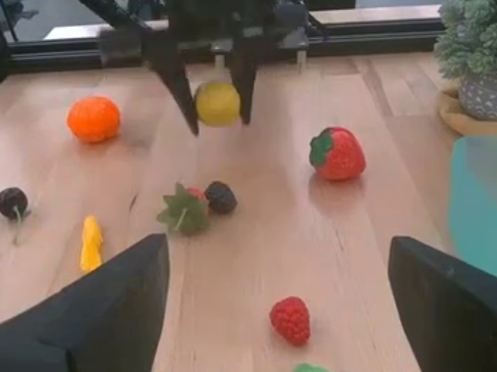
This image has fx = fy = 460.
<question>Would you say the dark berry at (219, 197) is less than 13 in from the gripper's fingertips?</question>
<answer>yes</answer>
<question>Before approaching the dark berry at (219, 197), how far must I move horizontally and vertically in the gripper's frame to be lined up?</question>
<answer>1.1 in to the left and 3.1 in down</answer>
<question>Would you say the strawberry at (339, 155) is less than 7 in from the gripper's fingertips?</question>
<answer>no</answer>
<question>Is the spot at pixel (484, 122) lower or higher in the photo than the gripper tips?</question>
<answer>higher</answer>
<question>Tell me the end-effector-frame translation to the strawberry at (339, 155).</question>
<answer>2.8 in to the right, 2.0 in down and 10.4 in forward</answer>
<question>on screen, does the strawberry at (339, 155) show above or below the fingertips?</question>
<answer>above</answer>
